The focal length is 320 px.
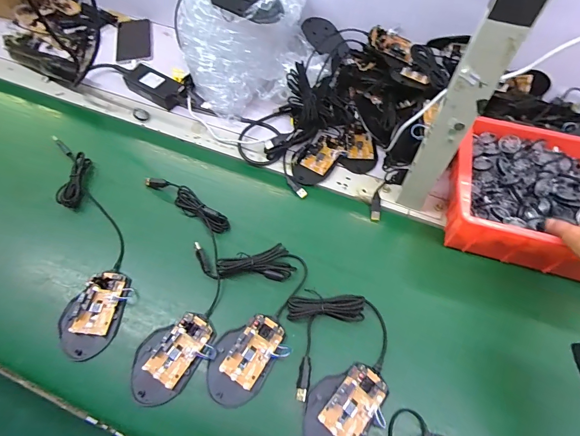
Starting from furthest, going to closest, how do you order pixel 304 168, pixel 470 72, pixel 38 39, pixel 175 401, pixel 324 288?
pixel 38 39 > pixel 304 168 > pixel 324 288 > pixel 175 401 > pixel 470 72

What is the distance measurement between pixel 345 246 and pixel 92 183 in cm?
42.8

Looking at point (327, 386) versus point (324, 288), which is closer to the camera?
point (327, 386)

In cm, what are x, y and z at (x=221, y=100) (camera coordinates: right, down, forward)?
(-12.3, -21.2, 58.9)

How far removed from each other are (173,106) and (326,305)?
1.565 feet

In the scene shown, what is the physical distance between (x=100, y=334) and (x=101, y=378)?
5.2cm

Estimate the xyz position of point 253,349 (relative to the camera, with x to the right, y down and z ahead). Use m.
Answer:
(-0.044, 0.161, 0.395)

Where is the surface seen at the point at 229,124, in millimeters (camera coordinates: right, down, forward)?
(-110, -170, 594)

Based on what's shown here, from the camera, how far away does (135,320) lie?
42.3cm

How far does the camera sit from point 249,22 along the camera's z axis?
1.668 ft

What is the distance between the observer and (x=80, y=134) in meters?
0.83

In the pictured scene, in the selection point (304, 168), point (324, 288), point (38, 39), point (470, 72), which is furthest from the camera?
point (38, 39)

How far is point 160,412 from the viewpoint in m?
0.37

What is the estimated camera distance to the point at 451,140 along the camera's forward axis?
37.1cm

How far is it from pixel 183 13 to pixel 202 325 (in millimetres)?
475

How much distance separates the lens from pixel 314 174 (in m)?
0.54

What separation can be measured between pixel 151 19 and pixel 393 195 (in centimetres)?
74.0

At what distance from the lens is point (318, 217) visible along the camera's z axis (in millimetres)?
496

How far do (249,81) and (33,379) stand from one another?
53.6cm

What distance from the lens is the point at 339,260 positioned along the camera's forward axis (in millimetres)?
489

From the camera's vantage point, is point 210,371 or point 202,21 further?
point 202,21

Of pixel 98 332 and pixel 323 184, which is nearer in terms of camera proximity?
pixel 98 332

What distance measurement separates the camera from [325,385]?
0.38 m
